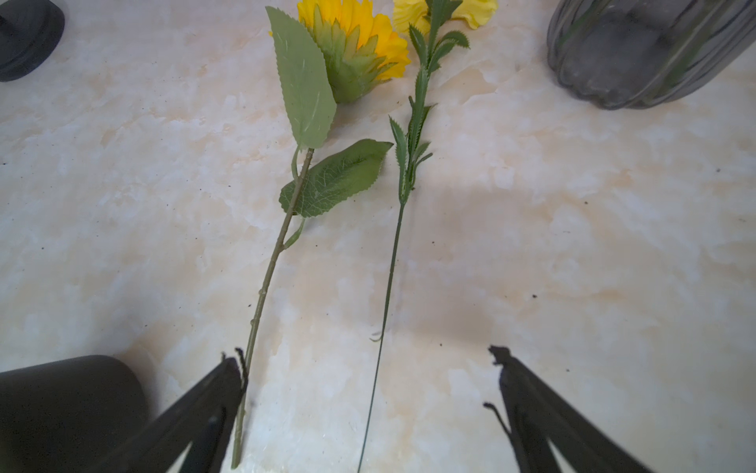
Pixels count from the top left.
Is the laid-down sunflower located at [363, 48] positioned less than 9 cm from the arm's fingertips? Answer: No.
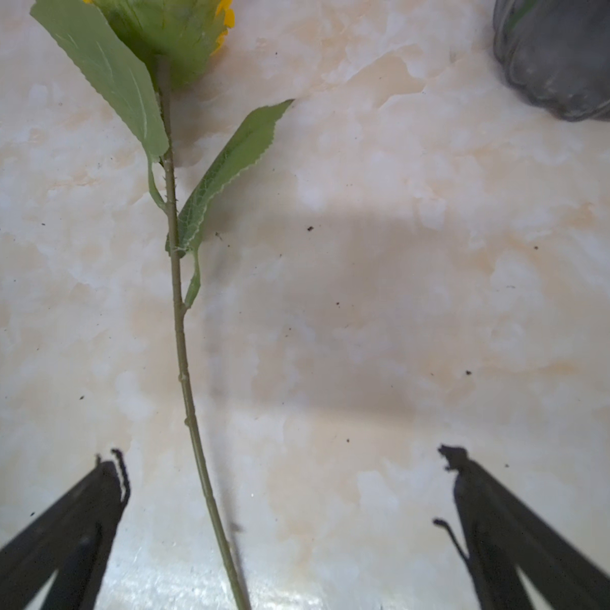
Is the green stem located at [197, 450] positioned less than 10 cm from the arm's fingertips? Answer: Yes.
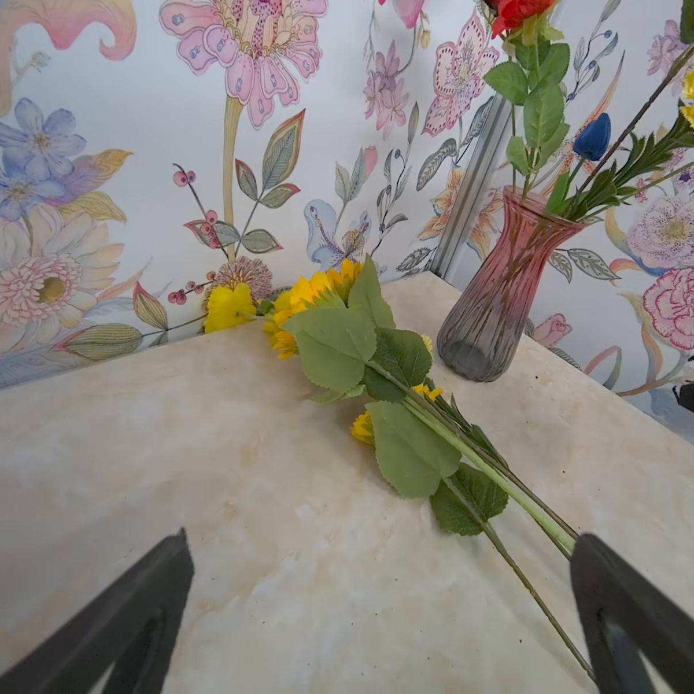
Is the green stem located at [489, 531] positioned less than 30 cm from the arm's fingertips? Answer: Yes.
